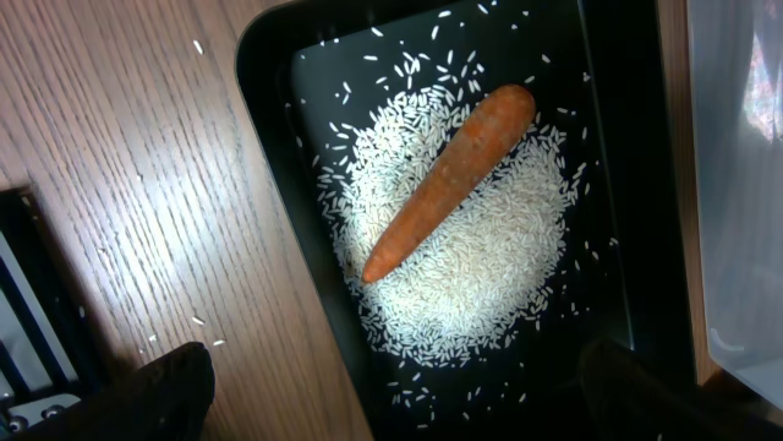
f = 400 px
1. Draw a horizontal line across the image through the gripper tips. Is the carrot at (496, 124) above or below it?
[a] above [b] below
a
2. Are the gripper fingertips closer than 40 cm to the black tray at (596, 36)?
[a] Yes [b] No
a
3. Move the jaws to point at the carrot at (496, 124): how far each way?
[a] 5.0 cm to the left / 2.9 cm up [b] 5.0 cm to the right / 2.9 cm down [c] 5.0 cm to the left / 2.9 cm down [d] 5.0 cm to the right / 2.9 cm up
d
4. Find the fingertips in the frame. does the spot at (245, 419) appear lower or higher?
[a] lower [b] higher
a
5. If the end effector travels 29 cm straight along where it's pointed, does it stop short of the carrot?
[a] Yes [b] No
b
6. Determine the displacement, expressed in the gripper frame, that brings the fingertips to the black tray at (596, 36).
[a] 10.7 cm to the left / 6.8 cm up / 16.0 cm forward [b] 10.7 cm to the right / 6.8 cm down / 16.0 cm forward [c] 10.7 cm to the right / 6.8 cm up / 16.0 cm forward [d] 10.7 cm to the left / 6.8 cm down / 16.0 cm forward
c
